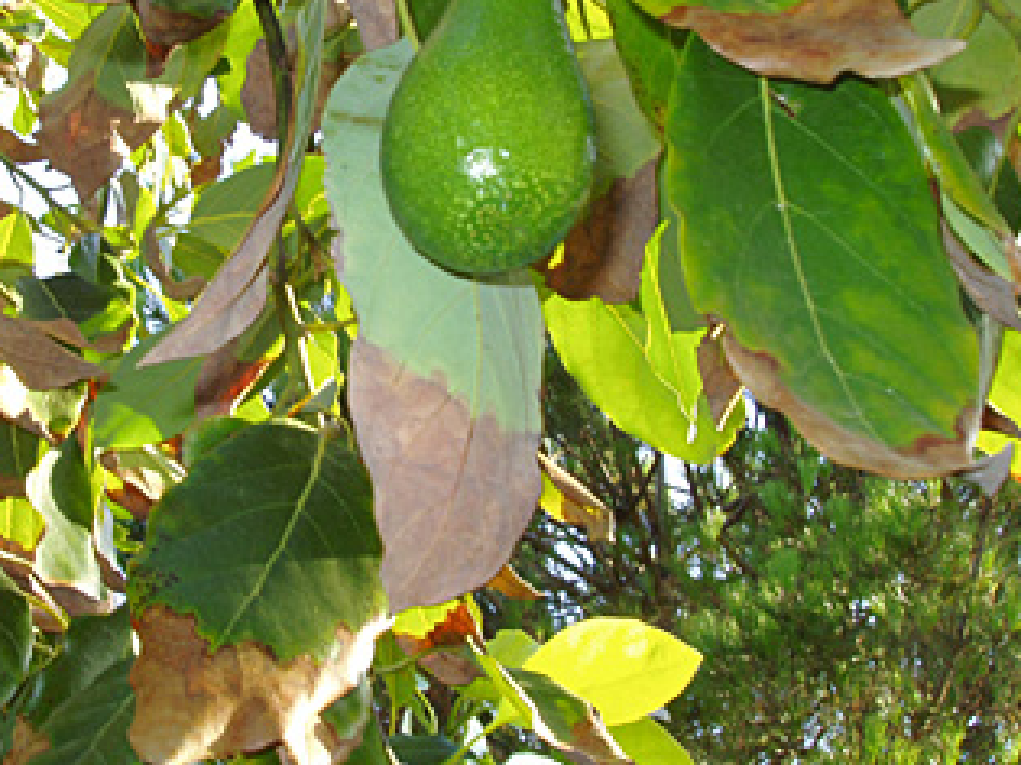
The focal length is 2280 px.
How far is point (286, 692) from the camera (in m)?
0.847
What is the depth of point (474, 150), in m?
0.723
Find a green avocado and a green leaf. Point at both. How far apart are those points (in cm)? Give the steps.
Green avocado: at (491, 128), depth ≈ 72.7 cm
Green leaf: at (429, 371), depth ≈ 75.4 cm
Gap across the image ≈ 8.0 cm
Depth gap = 75.4 - 72.7 = 2.7 cm
Straight-line distance = √(gap across the image² + depth gap²) = √(8.0² + 2.7²) = 8.4 cm
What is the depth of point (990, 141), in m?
0.913
